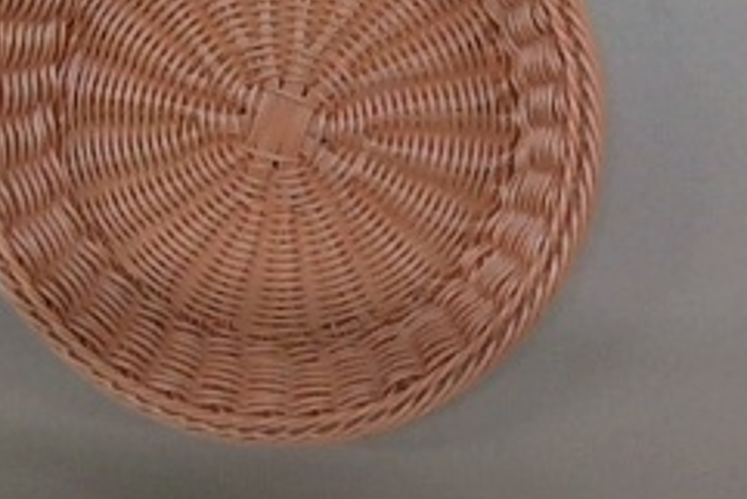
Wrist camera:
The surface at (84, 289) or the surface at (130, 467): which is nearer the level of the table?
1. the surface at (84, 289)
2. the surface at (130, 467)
2.
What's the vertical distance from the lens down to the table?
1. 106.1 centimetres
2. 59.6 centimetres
2.
